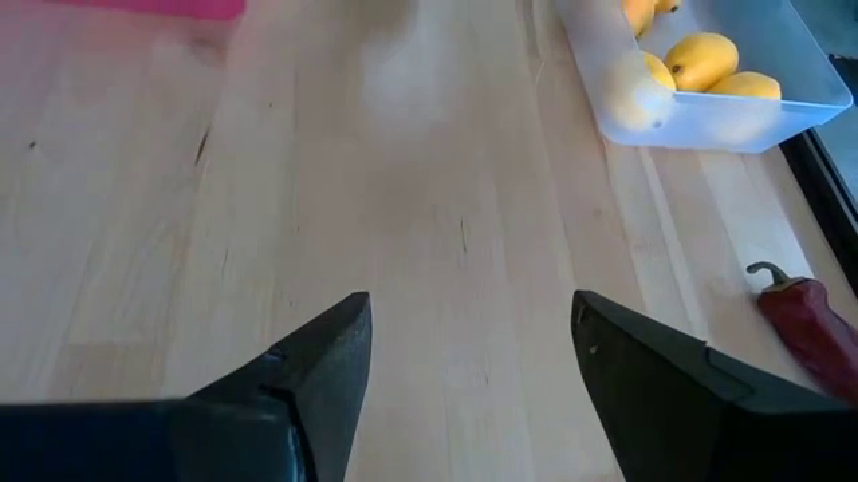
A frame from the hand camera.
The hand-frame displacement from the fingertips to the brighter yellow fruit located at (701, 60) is 0.213 meters right, 0.068 meters up and 0.286 meters forward.
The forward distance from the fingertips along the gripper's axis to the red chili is 0.142 meters.
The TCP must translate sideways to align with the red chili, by 0.240 meters right.
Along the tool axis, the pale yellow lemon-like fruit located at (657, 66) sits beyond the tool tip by 0.255 meters.
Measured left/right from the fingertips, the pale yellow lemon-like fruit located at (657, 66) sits 0.162 meters right.
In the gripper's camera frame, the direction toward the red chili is down.
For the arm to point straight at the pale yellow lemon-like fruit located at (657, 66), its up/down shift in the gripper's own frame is 0.063 meters up.
